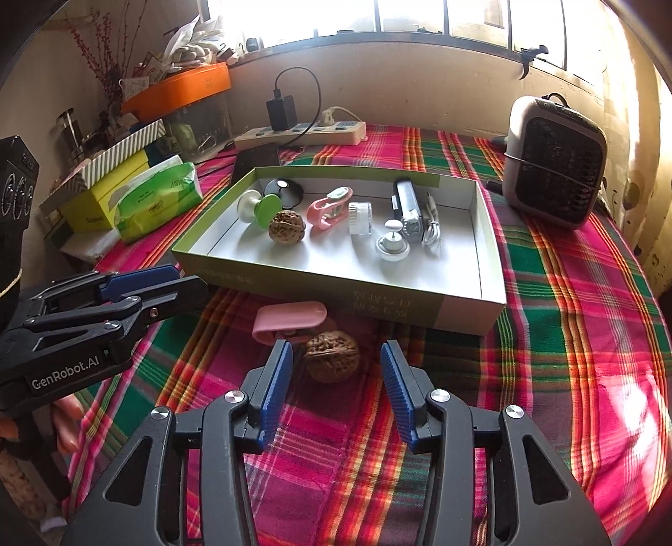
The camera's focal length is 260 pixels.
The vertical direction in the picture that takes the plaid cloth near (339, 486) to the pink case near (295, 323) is up.
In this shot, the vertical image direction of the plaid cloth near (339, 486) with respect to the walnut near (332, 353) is down.
